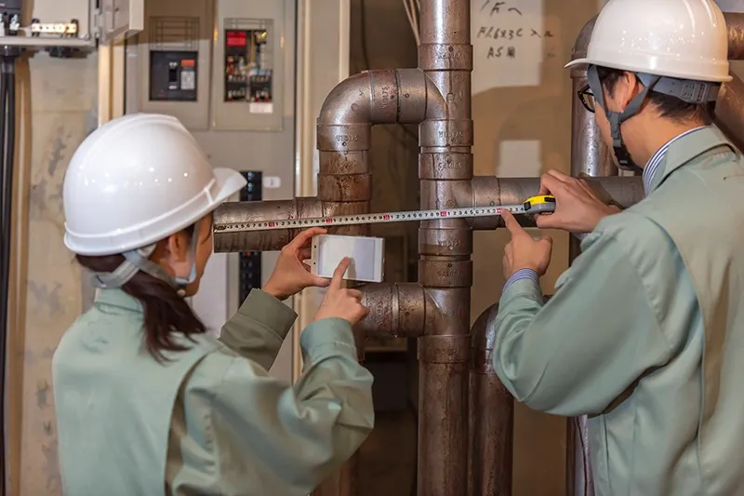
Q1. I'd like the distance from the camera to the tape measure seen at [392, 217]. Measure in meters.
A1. ~2.655 meters

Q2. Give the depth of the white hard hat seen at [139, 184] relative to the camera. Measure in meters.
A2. ~2.103 meters

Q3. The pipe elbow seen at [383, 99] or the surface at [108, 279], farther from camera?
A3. the pipe elbow seen at [383, 99]

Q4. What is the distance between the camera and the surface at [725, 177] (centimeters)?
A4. ~219.5 centimeters

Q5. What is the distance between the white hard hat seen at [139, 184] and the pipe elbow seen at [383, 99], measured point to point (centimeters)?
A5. ~72.8 centimeters

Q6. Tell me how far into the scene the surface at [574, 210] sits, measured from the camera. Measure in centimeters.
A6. ~247.8 centimeters

